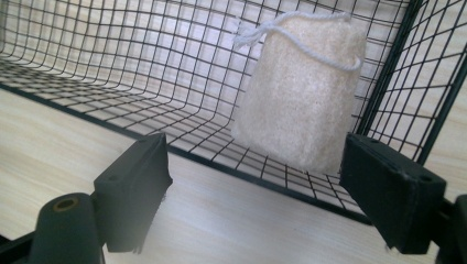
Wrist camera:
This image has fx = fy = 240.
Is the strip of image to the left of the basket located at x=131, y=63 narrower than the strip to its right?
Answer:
yes
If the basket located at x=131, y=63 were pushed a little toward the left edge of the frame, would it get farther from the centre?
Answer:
yes
